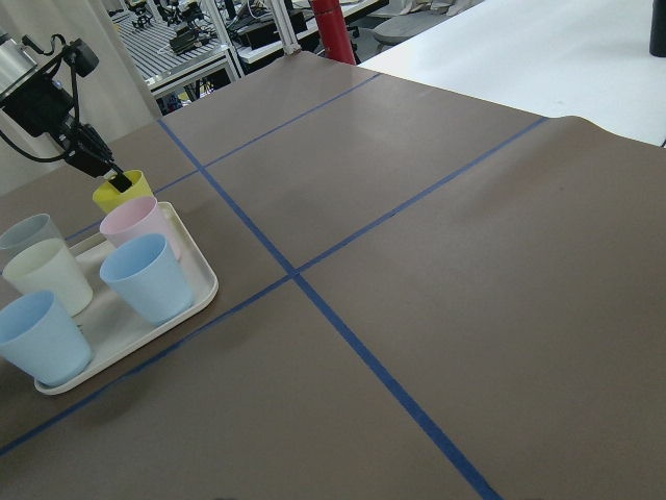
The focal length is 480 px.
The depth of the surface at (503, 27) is 47.7 inches.
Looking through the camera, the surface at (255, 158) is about 32.0 inches away.
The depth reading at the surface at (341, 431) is 14.8 inches.
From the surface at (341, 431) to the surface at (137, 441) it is 7.5 inches.
